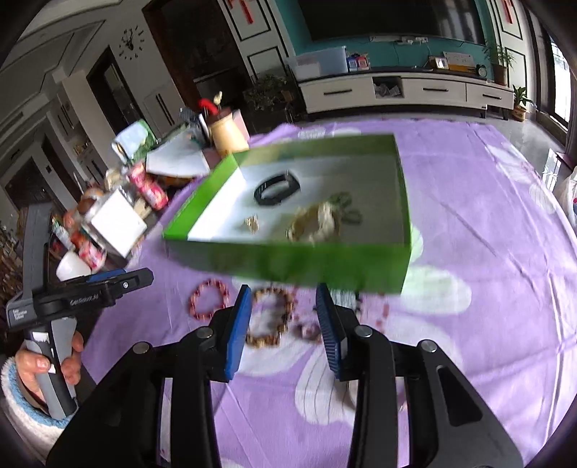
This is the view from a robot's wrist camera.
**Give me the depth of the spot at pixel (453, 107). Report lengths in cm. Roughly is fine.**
125

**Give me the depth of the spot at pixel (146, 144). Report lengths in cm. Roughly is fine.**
58

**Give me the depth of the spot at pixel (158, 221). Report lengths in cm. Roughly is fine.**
44

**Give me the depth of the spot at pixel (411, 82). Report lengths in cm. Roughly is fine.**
123

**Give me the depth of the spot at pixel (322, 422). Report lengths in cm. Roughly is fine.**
13

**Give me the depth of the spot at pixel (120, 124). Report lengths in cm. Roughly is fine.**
268

